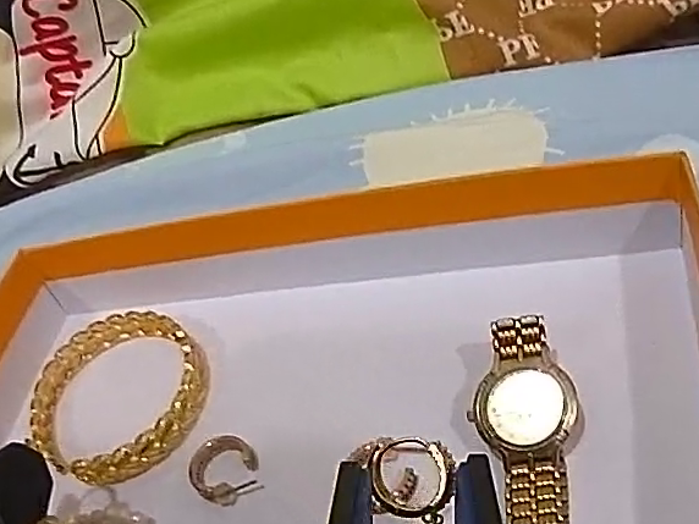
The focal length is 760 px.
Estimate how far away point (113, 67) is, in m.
0.326
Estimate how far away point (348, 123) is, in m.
0.283
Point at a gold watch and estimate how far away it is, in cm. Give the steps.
Pixel: (522, 408)
Endpoints: (472, 423), (573, 431)
Size in the image = √((573 - 472)² + (431 - 423)²) = 101 px
True size ≈ 2.2 cm
Depth = focal length × true size / size in the image = 760 × 2.2 / 101 = 16.6 cm
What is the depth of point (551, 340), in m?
0.182
